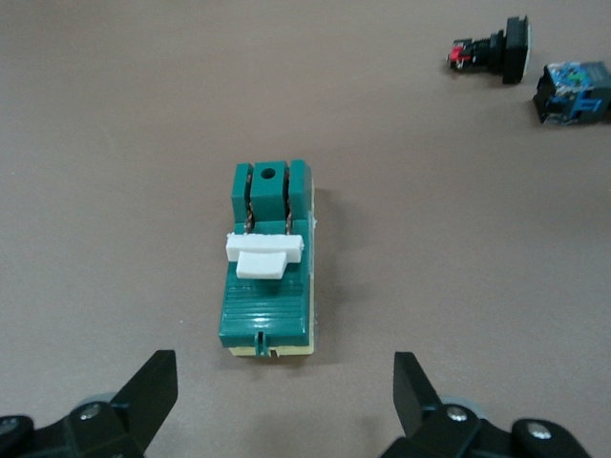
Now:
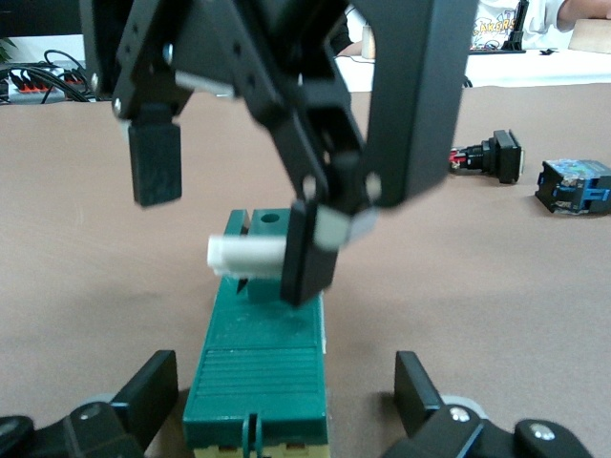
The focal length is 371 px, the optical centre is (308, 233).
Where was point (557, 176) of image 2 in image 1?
[552, 86]
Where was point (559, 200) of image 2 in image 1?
[550, 112]
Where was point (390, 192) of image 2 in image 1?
moved
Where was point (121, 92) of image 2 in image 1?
moved
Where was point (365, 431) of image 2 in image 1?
[339, 330]
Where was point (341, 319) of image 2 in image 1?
[330, 243]
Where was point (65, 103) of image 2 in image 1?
out of view
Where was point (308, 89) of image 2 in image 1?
moved
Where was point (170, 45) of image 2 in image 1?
moved
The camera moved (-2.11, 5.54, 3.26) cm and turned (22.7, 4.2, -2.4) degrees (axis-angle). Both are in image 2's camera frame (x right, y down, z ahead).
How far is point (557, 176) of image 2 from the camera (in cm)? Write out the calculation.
In image 1: (552, 86)
Lens distortion: small
With the camera's turn undone = (552, 86) rotated by (-22.7, -4.2, 2.4) degrees = (503, 251)
Disparity in y = 251 − 176 = 75 px
Pixels from centre = 251 − 233 = 18 px
Depth = (focal length × move down − pixels from centre × move ahead) ÷ disparity = (371 × 5.54 − 18 × 3.26) ÷ 75 = (2055.34 − 58.68) ÷ 75 = 1996.66 ÷ 75 = 26.6 cm
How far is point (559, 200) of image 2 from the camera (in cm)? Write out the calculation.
In image 1: (550, 112)
Lens distortion: small
With the camera's turn undone = (550, 112) rotated by (-22.7, -4.2, 2.4) degrees = (506, 274)
Disparity in y = 274 − 200 = 74 px
Pixels from centre = 274 − 233 = 41 px
Depth = (focal length × move down − pixels from centre × move ahead) ÷ disparity = (371 × 5.54 − 41 × 3.26) ÷ 74 = (2055.34 − 133.66) ÷ 74 = 1921.68 ÷ 74 = 26.0 cm
